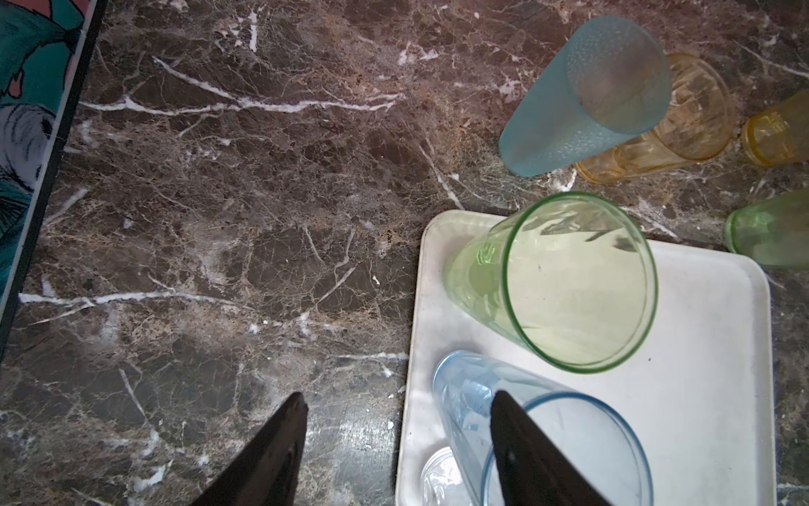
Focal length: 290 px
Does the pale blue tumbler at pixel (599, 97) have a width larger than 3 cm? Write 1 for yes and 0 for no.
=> 1
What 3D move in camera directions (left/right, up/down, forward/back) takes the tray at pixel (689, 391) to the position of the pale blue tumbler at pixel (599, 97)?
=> left by 17.0 cm, up by 23.1 cm and back by 10.8 cm
